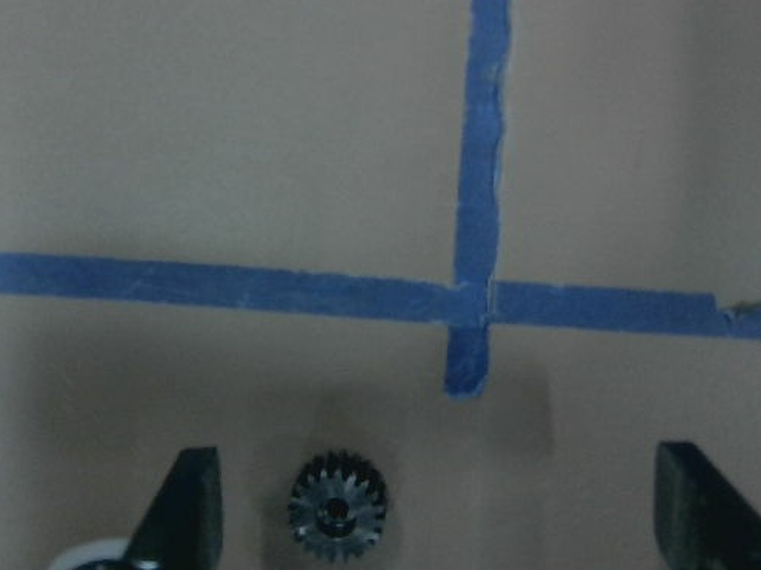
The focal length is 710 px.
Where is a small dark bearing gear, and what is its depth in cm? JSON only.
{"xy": [337, 507], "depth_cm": 16.1}
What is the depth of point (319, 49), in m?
0.16
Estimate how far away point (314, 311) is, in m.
0.17
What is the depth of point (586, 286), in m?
0.16
